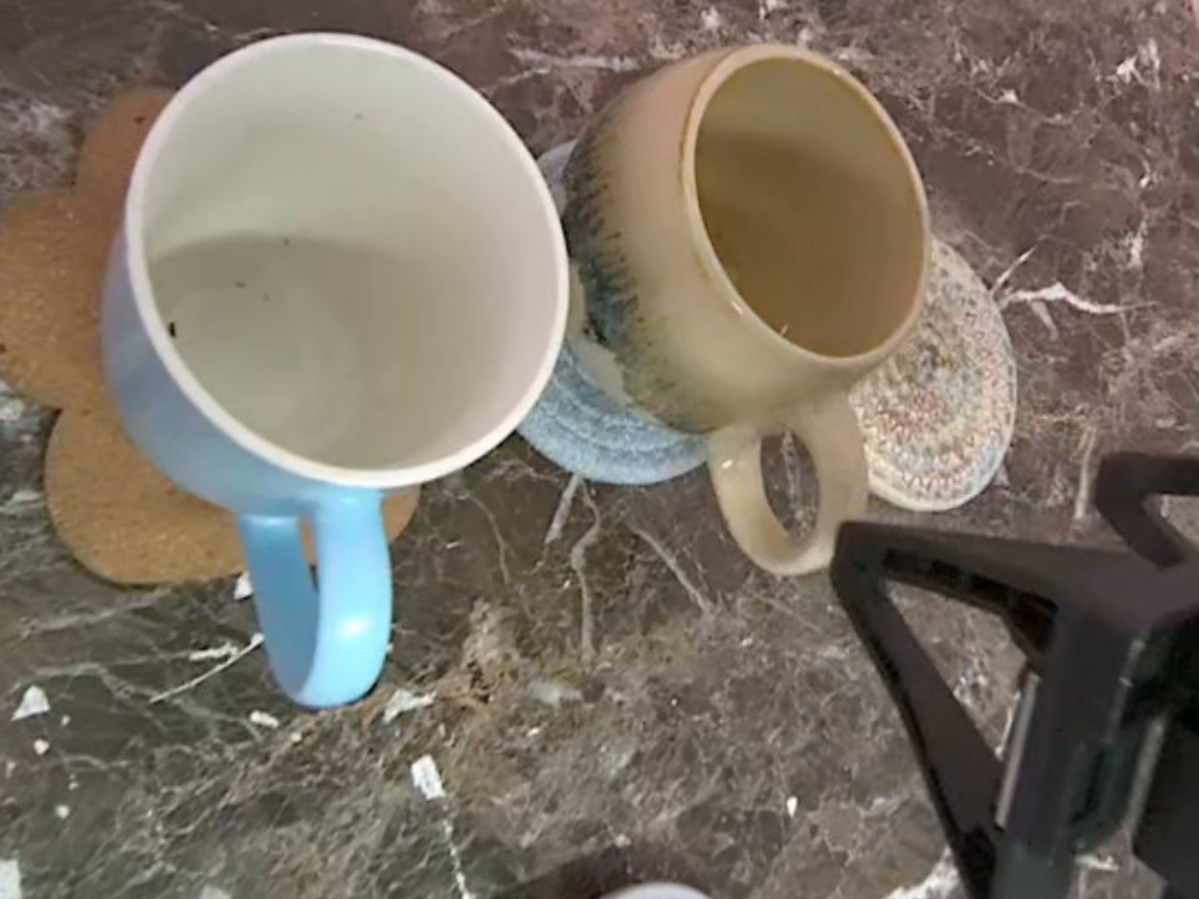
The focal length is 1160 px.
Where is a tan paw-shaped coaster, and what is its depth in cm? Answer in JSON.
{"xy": [145, 531], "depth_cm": 28.1}
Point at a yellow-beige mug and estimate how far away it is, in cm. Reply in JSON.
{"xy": [743, 179], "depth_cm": 36.6}
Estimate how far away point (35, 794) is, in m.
0.26
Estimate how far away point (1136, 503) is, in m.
0.30
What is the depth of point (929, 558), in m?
0.22
